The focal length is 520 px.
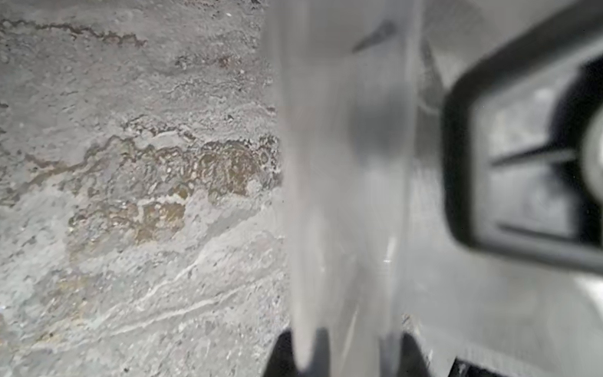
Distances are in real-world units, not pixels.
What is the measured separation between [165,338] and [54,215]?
6.4 cm

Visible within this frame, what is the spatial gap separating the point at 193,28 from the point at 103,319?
12.9 centimetres

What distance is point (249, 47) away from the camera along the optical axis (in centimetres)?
28.5

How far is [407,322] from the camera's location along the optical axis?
7.3cm

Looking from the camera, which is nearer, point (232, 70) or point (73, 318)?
point (73, 318)

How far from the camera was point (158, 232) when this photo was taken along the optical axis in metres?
0.234

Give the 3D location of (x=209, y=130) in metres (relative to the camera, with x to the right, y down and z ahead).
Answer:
(-0.044, -0.028, 0.258)

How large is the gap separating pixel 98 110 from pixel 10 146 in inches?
1.39

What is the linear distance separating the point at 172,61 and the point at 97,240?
0.083 m

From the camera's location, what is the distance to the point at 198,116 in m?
0.255

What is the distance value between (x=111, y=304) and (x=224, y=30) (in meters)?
0.134

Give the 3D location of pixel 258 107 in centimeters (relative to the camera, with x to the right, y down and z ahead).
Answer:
(-2.3, -4.3, 28.2)

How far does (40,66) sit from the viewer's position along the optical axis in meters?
0.207

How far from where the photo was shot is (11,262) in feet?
0.643

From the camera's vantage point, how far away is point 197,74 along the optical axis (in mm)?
258

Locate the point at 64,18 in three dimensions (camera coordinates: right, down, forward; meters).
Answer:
(-0.098, -0.067, 0.215)

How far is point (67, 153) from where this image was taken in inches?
8.32

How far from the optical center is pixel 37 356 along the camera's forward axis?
0.654ft

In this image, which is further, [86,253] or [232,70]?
[232,70]

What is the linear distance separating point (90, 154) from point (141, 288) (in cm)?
5.4
